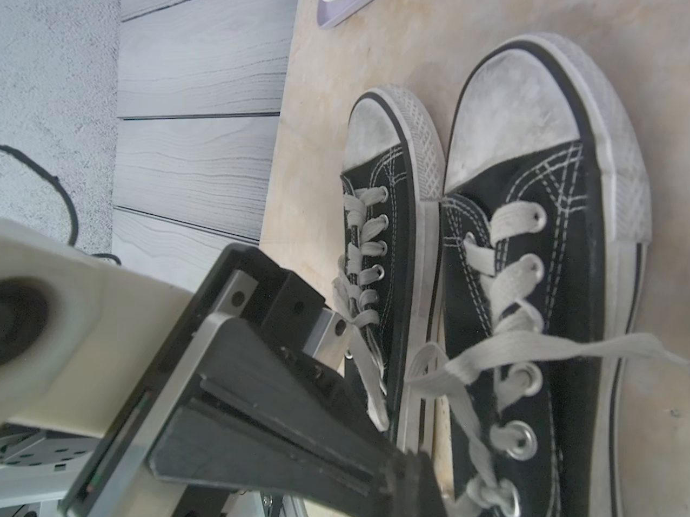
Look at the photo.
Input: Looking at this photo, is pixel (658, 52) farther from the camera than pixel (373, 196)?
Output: No
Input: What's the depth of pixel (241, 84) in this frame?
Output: 61.7 centimeters
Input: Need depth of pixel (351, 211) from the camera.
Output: 24.1 centimeters
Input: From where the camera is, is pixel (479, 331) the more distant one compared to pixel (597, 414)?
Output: Yes
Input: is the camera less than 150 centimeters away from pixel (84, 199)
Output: Yes
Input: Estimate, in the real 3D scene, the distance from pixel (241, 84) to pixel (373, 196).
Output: 48.6 centimeters
